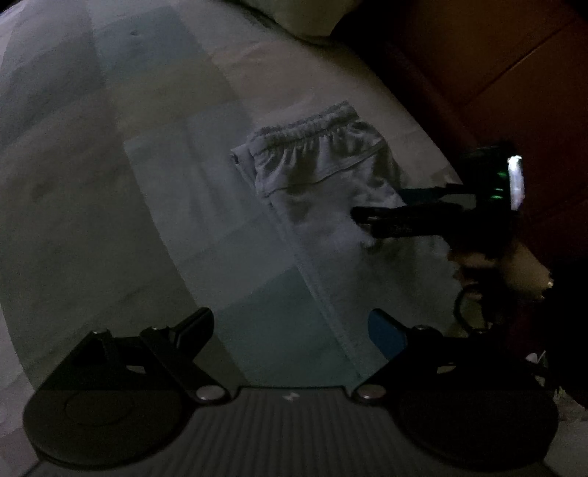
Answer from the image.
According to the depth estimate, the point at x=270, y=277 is 28.1 cm from the camera.
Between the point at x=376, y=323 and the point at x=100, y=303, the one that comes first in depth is the point at x=376, y=323.
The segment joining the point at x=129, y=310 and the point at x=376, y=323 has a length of 22.5 cm.
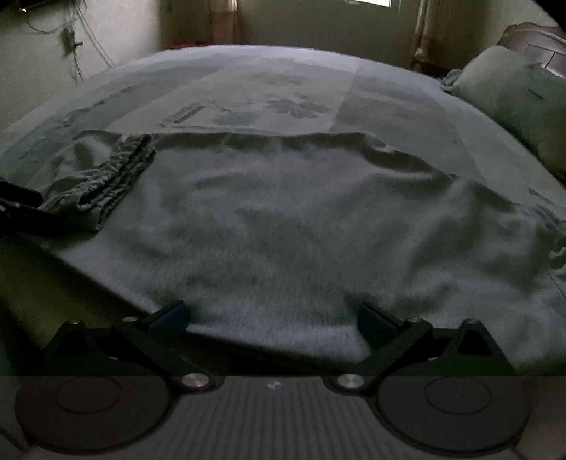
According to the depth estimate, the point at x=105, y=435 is 3.2 cm from the camera.
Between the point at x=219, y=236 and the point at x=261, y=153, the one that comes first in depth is the point at x=219, y=236.
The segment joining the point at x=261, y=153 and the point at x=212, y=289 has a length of 16.8 cm.
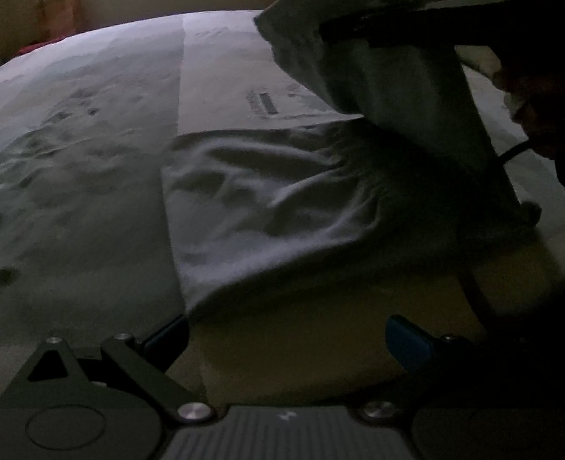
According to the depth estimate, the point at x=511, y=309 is 21.2 cm from the camera.
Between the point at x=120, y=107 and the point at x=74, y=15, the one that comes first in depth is the point at x=120, y=107.
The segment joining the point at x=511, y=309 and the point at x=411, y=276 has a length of 10.3 cm.
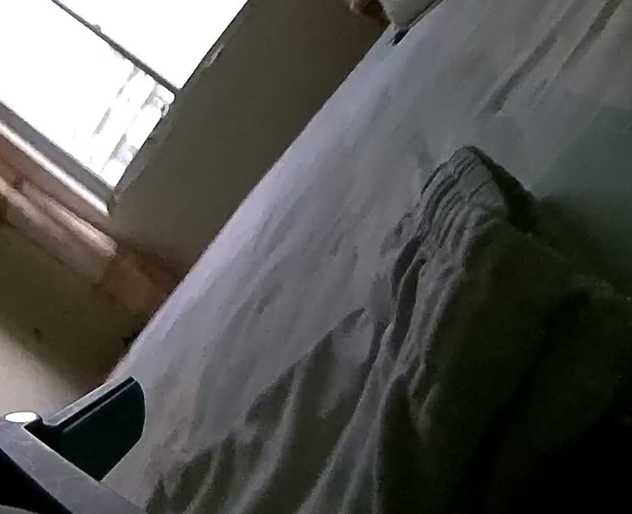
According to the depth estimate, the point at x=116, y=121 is 270.9 cm from the camera.
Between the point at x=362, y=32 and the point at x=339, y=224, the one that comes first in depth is the point at x=339, y=224.
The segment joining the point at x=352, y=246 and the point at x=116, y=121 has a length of 265.5 cm.
